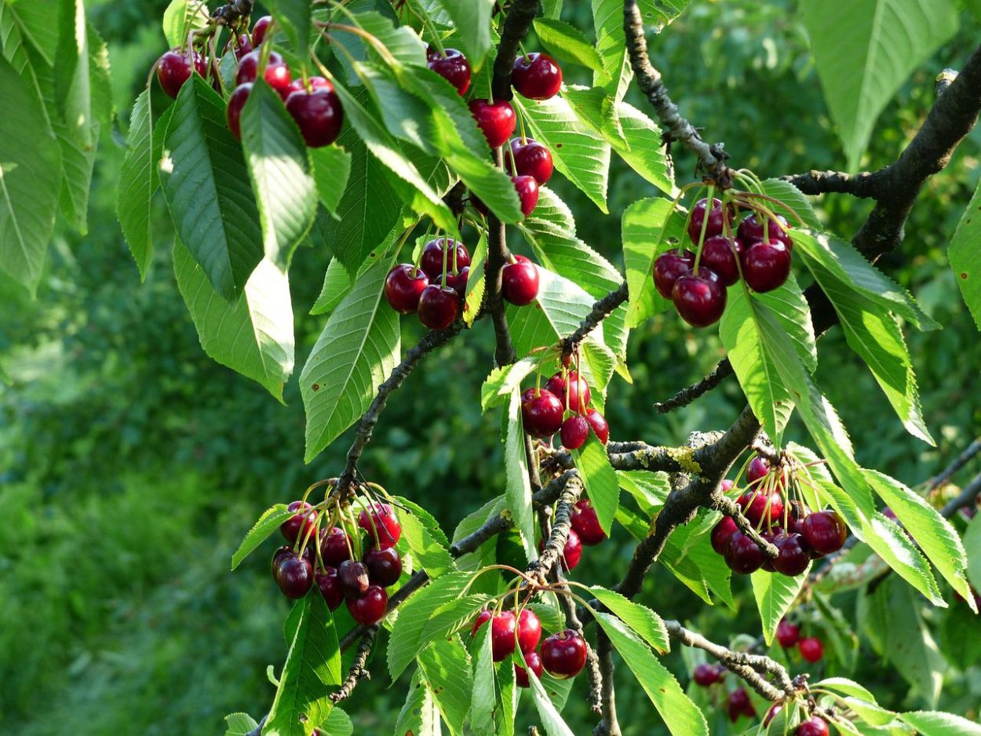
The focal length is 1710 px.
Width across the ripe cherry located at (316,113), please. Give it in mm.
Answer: 20 millimeters
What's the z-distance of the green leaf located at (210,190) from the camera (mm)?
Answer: 635 millimeters
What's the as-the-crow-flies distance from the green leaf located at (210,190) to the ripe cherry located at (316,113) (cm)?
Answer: 7.4 centimeters
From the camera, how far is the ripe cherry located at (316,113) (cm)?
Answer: 58.0 centimeters
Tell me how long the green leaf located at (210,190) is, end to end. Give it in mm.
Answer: 81 millimeters
